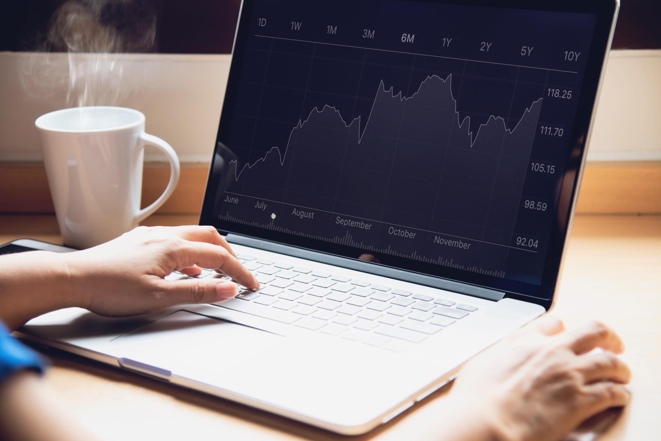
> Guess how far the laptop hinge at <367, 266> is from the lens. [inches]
approximately 29.0 inches
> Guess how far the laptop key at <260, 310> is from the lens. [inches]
approximately 26.3 inches
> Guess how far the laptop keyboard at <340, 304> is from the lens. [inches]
approximately 26.8 inches
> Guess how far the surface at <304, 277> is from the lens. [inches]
approximately 28.3 inches
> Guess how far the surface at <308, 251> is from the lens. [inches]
approximately 30.0 inches
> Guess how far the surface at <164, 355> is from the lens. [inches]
approximately 23.9 inches
